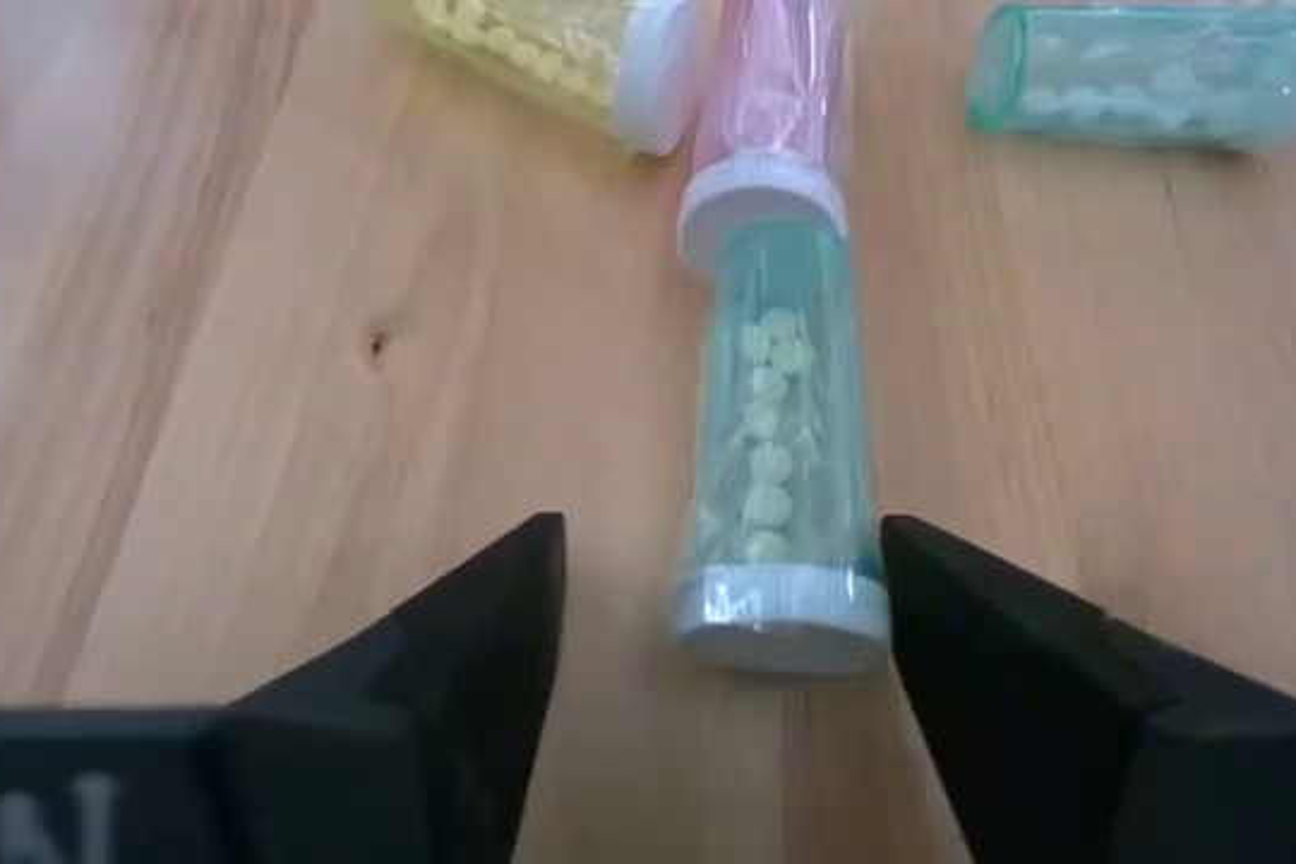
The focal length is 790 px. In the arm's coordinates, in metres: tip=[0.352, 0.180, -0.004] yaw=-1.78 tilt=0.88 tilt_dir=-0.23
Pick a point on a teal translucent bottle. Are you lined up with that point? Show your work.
Teal translucent bottle: pixel (776, 433)
Going straight down, the gripper lands at: (733, 561)
Gap right in the image ~ 0.005 m
Gap up in the image ~ 0.011 m
Image right, in the arm's axes = (cos(yaw), sin(yaw)) = (cos(-1.78), sin(-1.78)) = (-0.208, -0.978)
Image up, in the arm's axes = (-sin(yaw), cos(yaw)) = (0.978, -0.208)
Move = gap right * image right + gap up * image up = 0.005 * (-0.208, -0.978) + 0.011 * (0.978, -0.208) = (0.010, -0.007) m
Goal = tip + move = (0.352, 0.180) + (0.010, -0.007) = (0.362, 0.173) m
Distance to move = sqrt(0.010**2 + (-0.007)**2) = 0.012 m
Lined up (within 0.02 m)? 0.012 < 0.02, so yes
